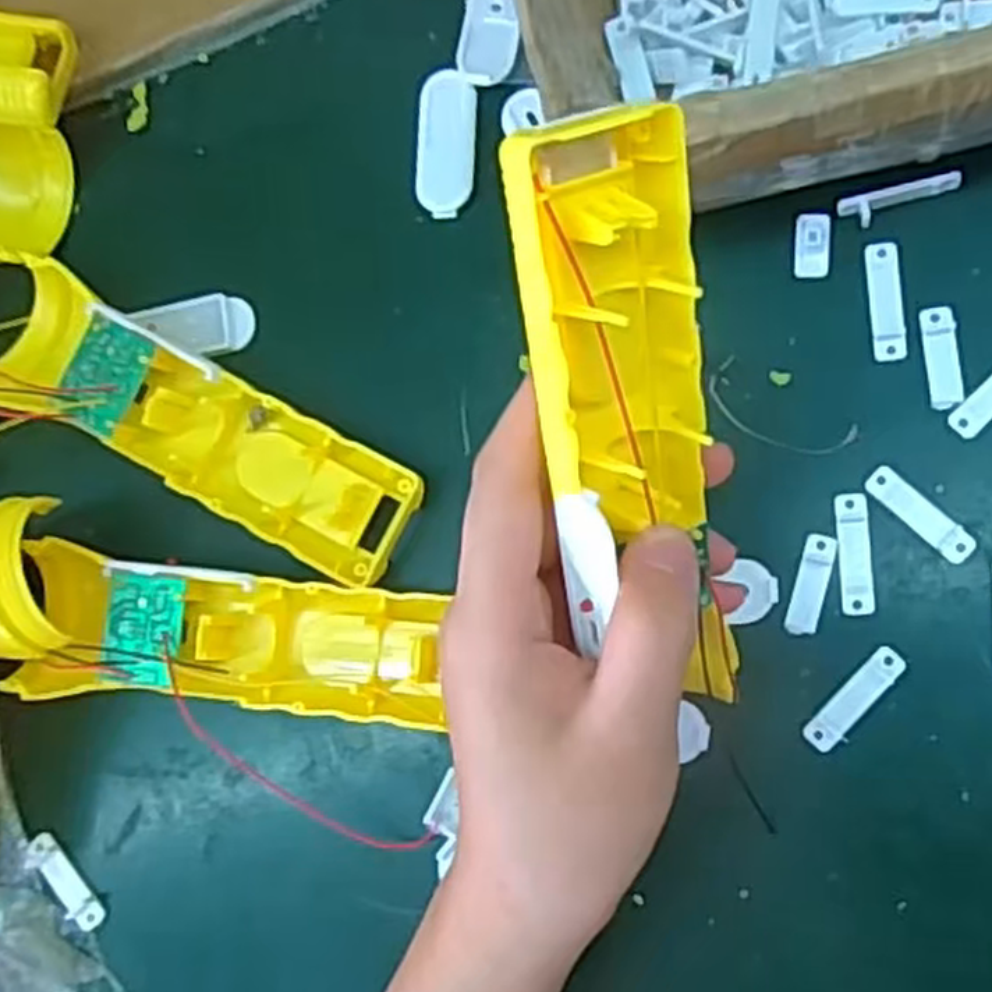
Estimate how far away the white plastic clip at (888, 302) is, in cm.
33.4
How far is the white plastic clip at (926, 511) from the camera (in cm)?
32.7
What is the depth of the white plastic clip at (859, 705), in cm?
32.6
